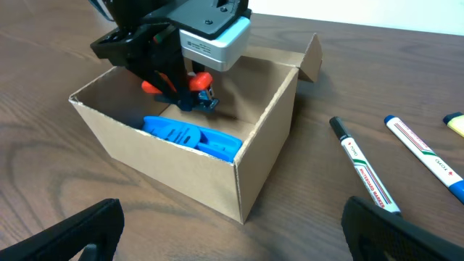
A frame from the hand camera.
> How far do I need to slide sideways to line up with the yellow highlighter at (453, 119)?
right: 27 cm
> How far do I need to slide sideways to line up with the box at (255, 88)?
right: 3 cm
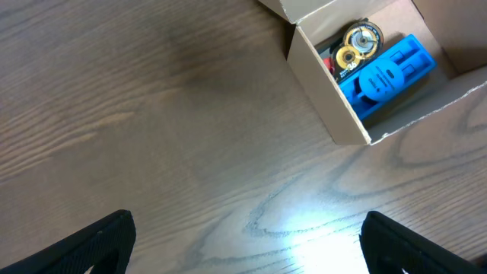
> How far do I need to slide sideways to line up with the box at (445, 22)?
right: 25 cm
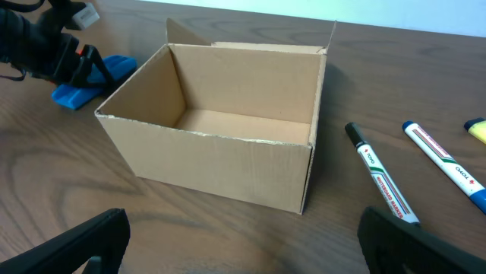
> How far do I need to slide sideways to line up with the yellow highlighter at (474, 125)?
right: 27 cm
